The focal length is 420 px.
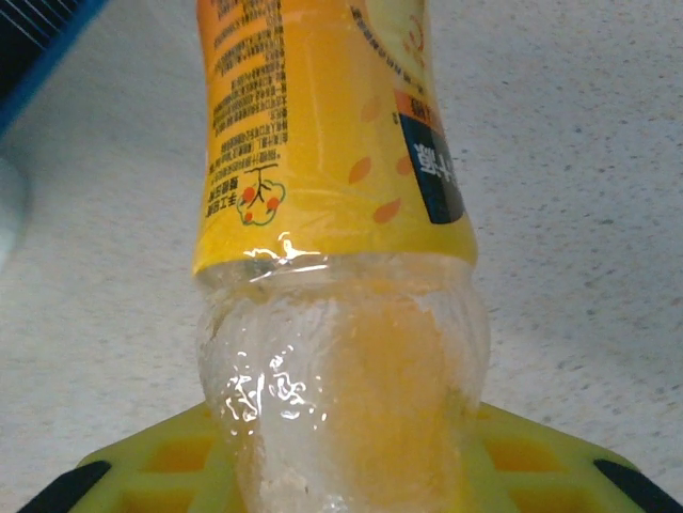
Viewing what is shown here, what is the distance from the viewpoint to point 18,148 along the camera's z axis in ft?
1.739

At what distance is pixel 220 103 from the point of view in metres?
0.080

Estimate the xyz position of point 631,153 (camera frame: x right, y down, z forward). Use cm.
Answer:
(19.1, -7.1, 27.4)

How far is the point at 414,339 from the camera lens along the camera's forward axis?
0.200ft

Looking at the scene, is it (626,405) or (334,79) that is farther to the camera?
(626,405)

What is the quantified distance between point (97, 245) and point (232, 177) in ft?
1.314

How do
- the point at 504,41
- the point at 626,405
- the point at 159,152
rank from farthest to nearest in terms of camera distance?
the point at 159,152, the point at 504,41, the point at 626,405

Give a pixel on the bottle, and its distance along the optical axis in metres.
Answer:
(320, 139), 0.069 metres

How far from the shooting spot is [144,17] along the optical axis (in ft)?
1.840

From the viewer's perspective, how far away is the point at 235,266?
2.68 inches

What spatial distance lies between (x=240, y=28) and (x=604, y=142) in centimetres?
28.6

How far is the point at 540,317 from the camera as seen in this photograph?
0.825ft

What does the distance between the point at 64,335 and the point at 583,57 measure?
490mm

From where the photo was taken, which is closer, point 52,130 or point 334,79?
point 334,79

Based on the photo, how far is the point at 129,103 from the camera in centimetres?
48.8

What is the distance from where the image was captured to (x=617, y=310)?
0.787ft

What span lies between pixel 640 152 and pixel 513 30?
152 mm

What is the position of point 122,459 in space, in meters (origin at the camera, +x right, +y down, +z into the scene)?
(-0.034, 0.031, 0.064)
